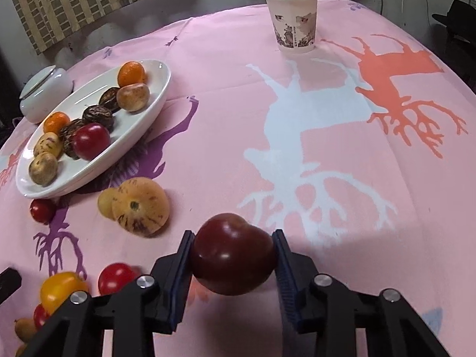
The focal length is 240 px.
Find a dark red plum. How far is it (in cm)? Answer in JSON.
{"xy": [233, 255], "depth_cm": 9.4}
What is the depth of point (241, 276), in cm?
9.5
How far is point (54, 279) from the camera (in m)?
0.123
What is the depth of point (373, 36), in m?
0.264
